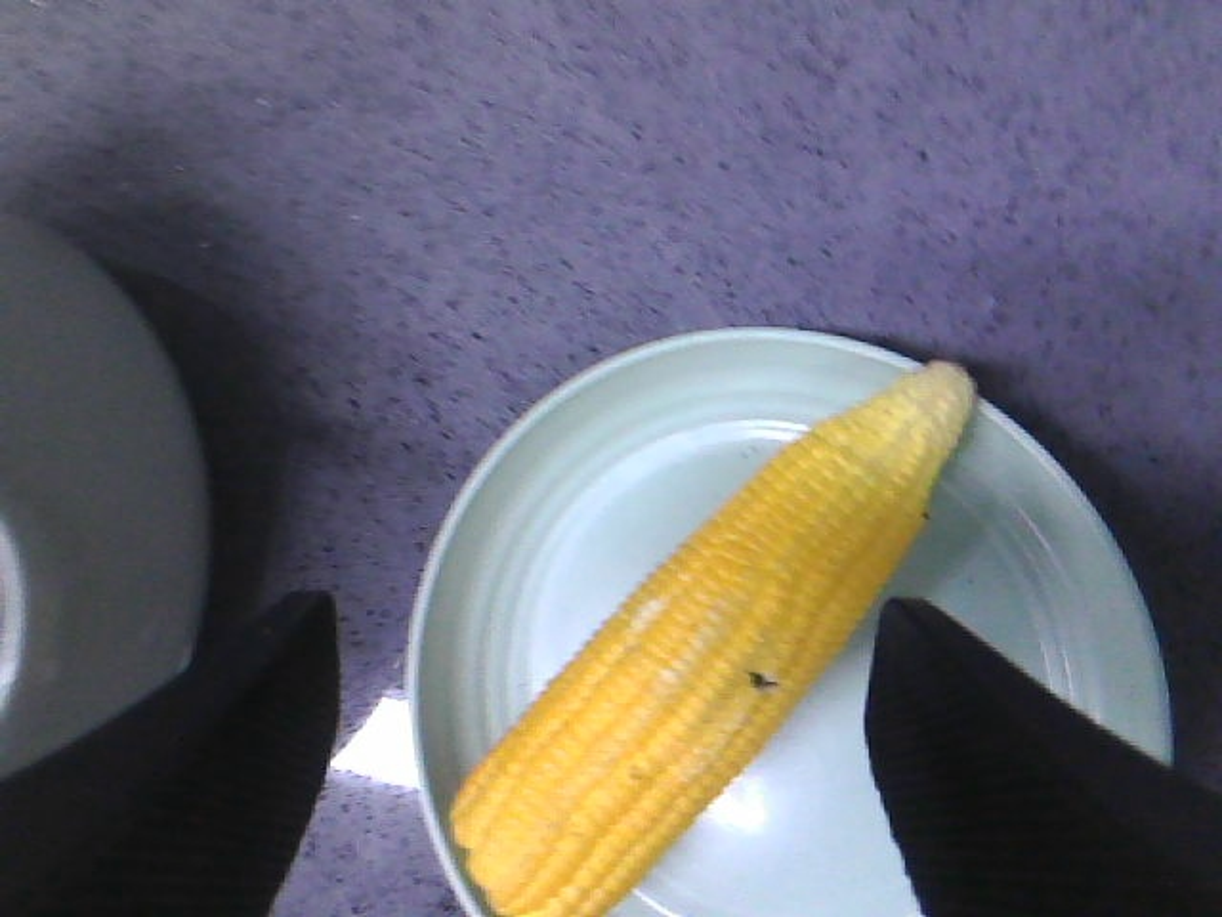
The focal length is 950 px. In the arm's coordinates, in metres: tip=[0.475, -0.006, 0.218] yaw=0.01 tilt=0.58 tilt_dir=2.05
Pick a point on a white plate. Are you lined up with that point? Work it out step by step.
White plate: pixel (634, 449)
Spot straight below the gripper: (732, 618)
Error right in the image ≈ -0.034 m
Error up in the image ≈ 0.045 m
Image right, in the arm's axes = (cos(yaw), sin(yaw)) = (cos(0.01), sin(0.01)) = (1.000, 0.010)
Image up, in the arm's axes = (-sin(yaw), cos(yaw)) = (-0.010, 1.000)
Move = error right × image right + error up × image up = -0.034 × (1.000, 0.010) + 0.045 × (-0.010, 1.000) = (-0.034, 0.045) m
New position = tip + move = (0.475, -0.006) + (-0.034, 0.045) = (0.441, 0.039) m
Length of the move = √((-0.034)² + 0.045²) = 0.056 m
Lined up (within 0.02 m)? 0.056 ≥ 0.02, so no
